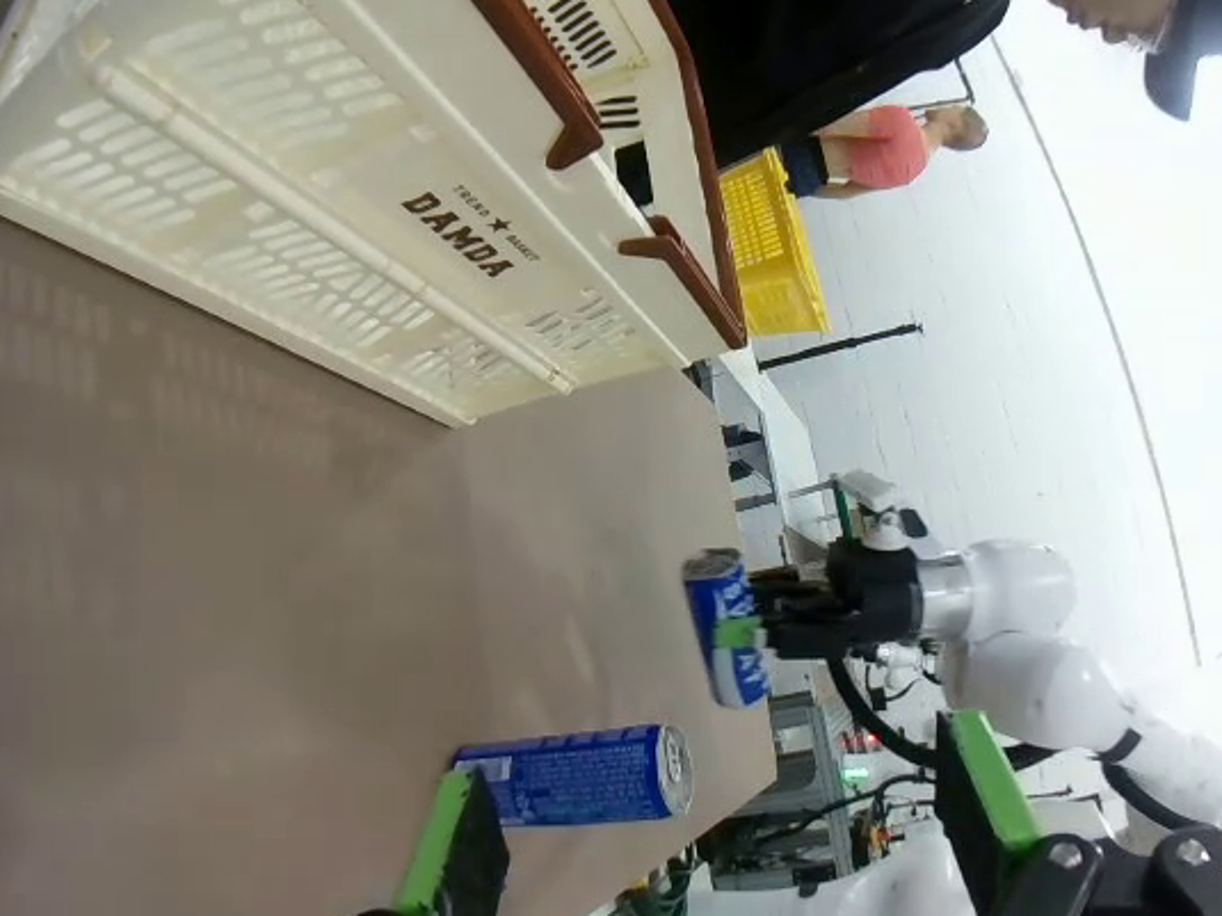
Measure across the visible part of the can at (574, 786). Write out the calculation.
Actual size ≈ 4.9 cm
Edge pixels: (568, 733), (578, 822)
Size in the image = sqrt((578 - 568)^2 + (822 - 733)^2) = 90 px
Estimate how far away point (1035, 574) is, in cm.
68.2
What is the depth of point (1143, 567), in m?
3.395
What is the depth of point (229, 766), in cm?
29.8
